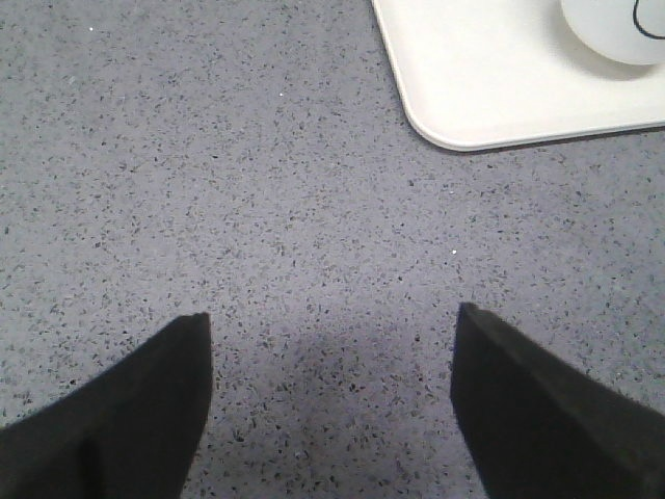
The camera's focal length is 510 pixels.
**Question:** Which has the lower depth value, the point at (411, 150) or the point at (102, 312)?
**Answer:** The point at (102, 312)

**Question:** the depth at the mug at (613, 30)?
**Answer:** 12.5 inches

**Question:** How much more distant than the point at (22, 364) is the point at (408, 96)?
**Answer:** 2.7 inches

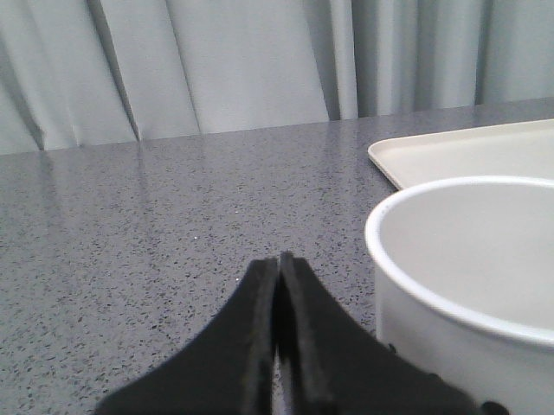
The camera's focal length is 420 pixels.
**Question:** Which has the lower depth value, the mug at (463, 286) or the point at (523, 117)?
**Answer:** The mug at (463, 286)

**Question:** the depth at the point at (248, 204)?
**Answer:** 14.6 inches

